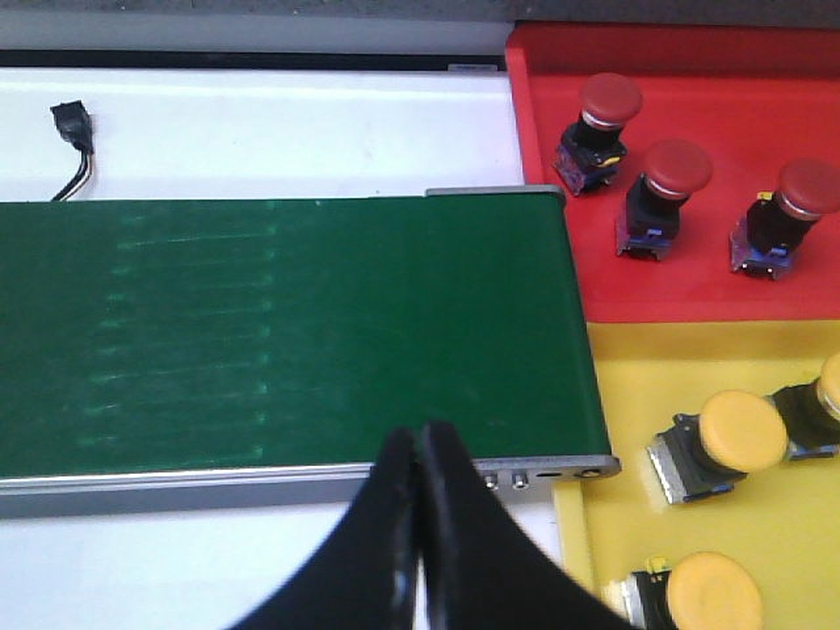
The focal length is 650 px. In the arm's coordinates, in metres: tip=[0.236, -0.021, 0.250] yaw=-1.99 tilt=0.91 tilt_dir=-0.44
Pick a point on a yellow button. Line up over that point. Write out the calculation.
Yellow button: pixel (742, 427)
Spot straight below the gripper: (423, 621)
Gap right in the image ~ 0.143 m
Gap up in the image ~ 0.069 m
Image right, in the arm's axes = (cos(yaw), sin(yaw)) = (cos(-1.99), sin(-1.99)) = (-0.407, -0.913)
Image up, in the arm's axes = (-sin(yaw), cos(yaw)) = (0.913, -0.407)
Move = gap right * image right + gap up * image up = 0.143 * (-0.407, -0.913) + 0.069 * (0.913, -0.407) = (0.005, -0.159) m
Goal = tip + move = (0.236, -0.021) + (0.005, -0.159) = (0.241, -0.180) m
Distance to move = sqrt(0.005**2 + (-0.159)**2) = 0.159 m
Lined up before the move (within 0.02 m)? 0.159 >= 0.02, so no
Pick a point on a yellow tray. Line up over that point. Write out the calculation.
Yellow tray: pixel (777, 524)
Spot straight below the gripper: (423, 621)
Gap right in the image ~ 0.187 m
Gap up in the image ~ 0.044 m
Image right, in the arm's axes = (cos(yaw), sin(yaw)) = (cos(-1.99), sin(-1.99)) = (-0.407, -0.913)
Image up, in the arm's axes = (-sin(yaw), cos(yaw)) = (0.913, -0.407)
Move = gap right * image right + gap up * image up = 0.187 * (-0.407, -0.913) + 0.044 * (0.913, -0.407) = (-0.036, -0.189) m
Goal = tip + move = (0.236, -0.021) + (-0.036, -0.189) = (0.200, -0.210) m
Distance to move = sqrt((-0.036)**2 + (-0.189)**2) = 0.192 m
Lined up before the move (within 0.02 m)? 0.192 >= 0.02, so no
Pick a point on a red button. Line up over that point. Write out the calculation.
Red button: pixel (610, 97)
Spot straight below the gripper: (423, 621)
Gap right in the image ~ 0.117 m
Gap up in the image ~ 0.272 m
Image right, in the arm's axes = (cos(yaw), sin(yaw)) = (cos(-1.99), sin(-1.99)) = (-0.407, -0.913)
Image up, in the arm's axes = (-sin(yaw), cos(yaw)) = (0.913, -0.407)
Move = gap right * image right + gap up * image up = 0.117 * (-0.407, -0.913) + 0.272 * (0.913, -0.407) = (0.201, -0.218) m
Goal = tip + move = (0.236, -0.021) + (0.201, -0.218) = (0.437, -0.239) m
Distance to move = sqrt(0.201**2 + (-0.218)**2) = 0.297 m
Lined up before the move (within 0.02 m)? 0.297 >= 0.02, so no
